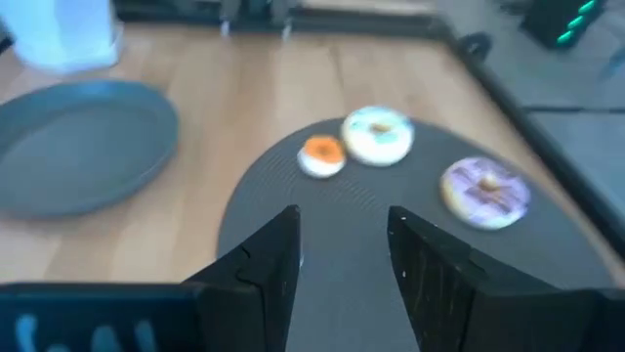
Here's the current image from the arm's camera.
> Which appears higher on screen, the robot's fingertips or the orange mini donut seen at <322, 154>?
The orange mini donut seen at <322, 154>
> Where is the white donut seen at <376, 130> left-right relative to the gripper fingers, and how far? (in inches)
2.4 inches right
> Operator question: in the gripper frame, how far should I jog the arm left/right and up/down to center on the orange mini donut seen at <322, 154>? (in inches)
0.1 inches left and 1.6 inches down
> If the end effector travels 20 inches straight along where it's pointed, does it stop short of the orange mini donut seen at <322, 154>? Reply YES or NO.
NO
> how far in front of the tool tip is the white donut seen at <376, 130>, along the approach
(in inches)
Around 10.4 inches
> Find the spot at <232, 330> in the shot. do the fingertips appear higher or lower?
Higher
